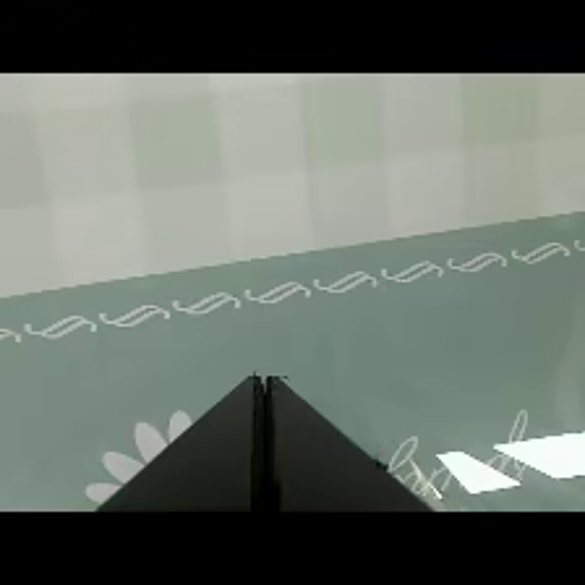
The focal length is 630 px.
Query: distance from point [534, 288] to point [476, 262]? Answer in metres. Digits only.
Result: 0.037
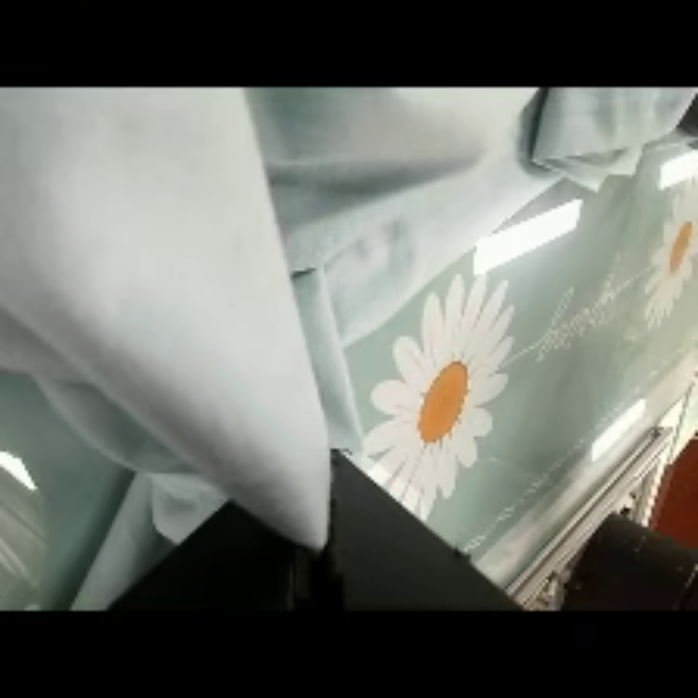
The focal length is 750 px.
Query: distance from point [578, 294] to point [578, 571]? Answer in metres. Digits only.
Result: 0.256
